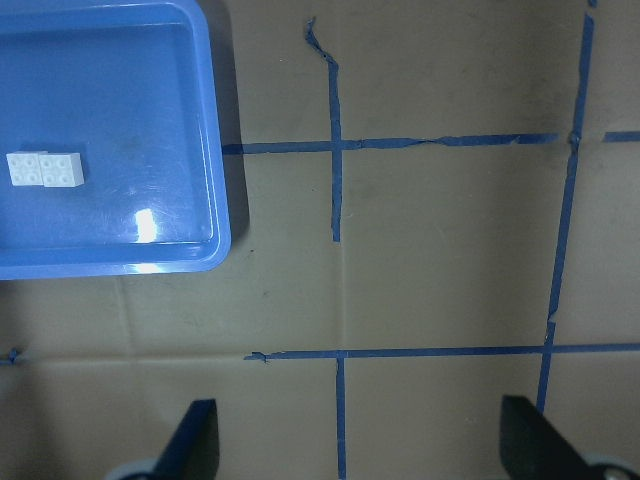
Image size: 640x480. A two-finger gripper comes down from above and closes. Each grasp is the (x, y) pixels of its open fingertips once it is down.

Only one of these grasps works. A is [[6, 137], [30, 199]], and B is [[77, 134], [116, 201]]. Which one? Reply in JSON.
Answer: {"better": "A", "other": "misses"}

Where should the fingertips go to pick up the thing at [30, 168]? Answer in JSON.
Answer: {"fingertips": [[44, 140], [53, 193]]}

